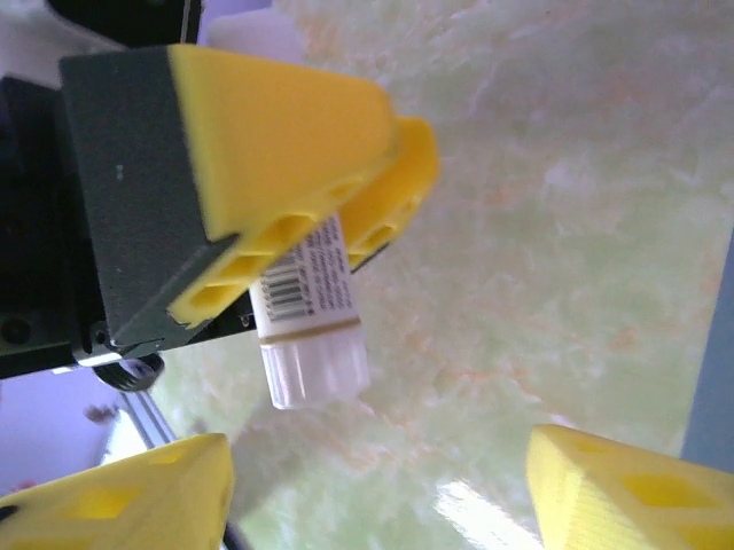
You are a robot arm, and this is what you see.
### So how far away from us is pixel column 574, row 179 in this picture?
approx. 273mm

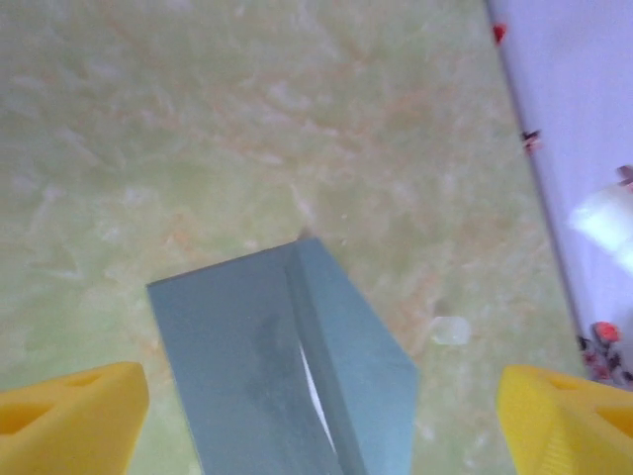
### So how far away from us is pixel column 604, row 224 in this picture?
approx. 149mm

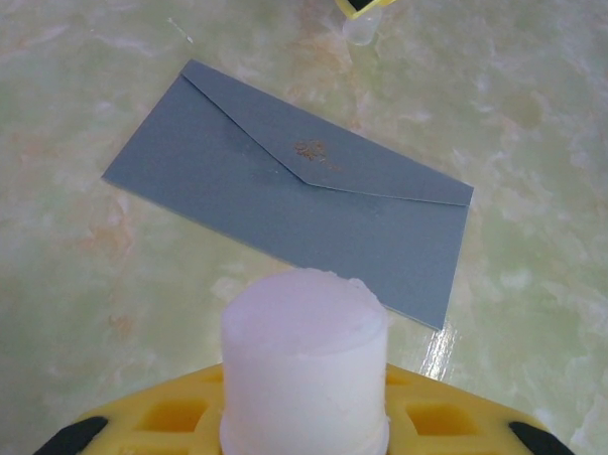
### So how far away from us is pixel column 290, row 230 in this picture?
approx. 242mm

